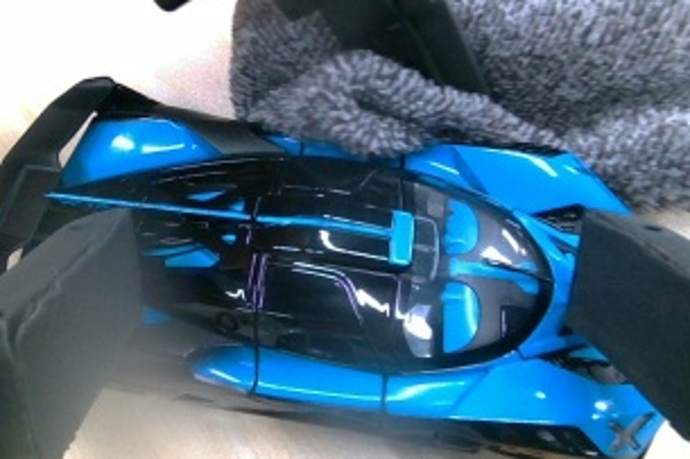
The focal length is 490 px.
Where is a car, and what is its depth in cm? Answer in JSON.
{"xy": [358, 276], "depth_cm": 9.4}
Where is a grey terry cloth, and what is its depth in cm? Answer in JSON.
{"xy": [632, 41], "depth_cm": 10.8}
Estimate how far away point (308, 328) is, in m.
0.09
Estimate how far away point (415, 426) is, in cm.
9.3
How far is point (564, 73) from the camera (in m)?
0.11
